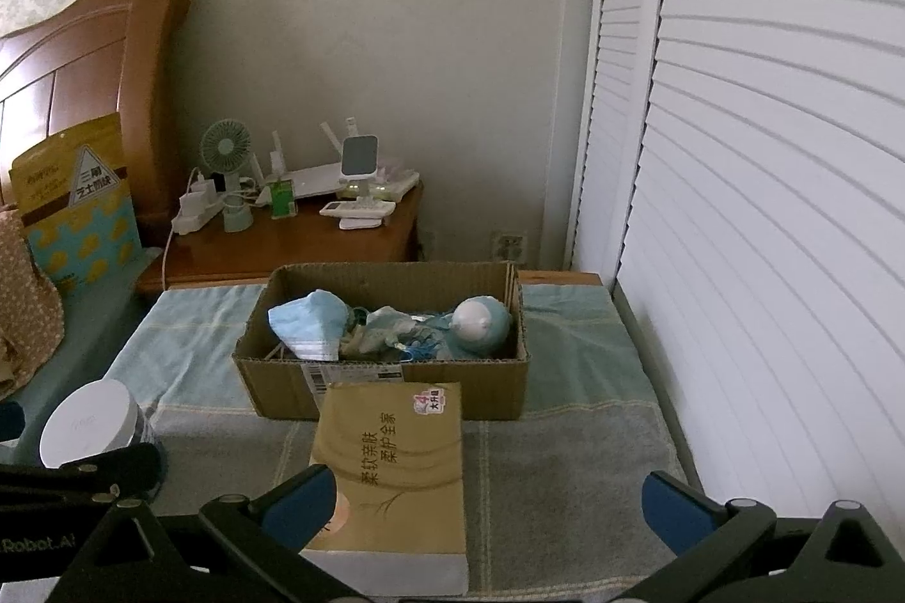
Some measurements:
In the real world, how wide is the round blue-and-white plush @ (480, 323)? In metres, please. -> My estimate is 0.046 metres.
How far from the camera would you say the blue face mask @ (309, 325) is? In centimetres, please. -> Somewhere near 32.0 centimetres.
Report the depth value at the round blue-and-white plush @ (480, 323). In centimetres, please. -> 36.6 centimetres, roughly.
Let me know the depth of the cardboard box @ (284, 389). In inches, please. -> Approximately 13.3 inches.
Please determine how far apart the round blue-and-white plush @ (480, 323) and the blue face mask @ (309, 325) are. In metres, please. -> Approximately 0.129 metres.
